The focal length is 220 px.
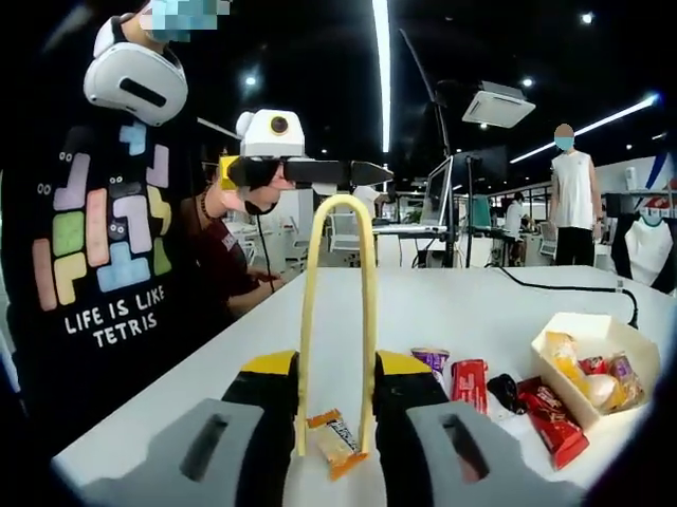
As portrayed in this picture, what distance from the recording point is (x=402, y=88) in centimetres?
246.8

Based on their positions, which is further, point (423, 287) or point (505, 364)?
point (423, 287)

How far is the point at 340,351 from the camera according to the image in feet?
0.724

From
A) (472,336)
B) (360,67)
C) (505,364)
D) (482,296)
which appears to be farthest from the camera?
(360,67)

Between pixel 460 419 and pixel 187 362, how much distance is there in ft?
0.768

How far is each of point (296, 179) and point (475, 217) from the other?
1.810 metres

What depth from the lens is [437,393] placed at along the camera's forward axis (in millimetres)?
62

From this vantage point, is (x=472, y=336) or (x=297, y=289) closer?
(x=472, y=336)

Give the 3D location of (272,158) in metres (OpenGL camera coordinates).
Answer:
(-0.077, 0.114, -0.246)

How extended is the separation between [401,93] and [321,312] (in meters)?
3.506

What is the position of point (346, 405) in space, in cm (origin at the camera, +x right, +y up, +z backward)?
(0.8, -11.6, -14.0)

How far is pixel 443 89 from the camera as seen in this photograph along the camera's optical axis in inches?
86.06

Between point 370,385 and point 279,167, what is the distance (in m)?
0.253

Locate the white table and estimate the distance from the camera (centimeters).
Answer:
(443, 312), 30.8 centimeters

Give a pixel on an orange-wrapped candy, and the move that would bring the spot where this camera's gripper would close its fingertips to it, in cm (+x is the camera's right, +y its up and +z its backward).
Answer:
(335,439), offset (-1.1, -6.2, 2.5)

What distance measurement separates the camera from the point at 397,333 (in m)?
0.255

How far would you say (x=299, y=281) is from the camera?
1.659ft

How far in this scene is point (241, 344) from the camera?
0.222 metres

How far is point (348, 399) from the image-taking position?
5.73 inches
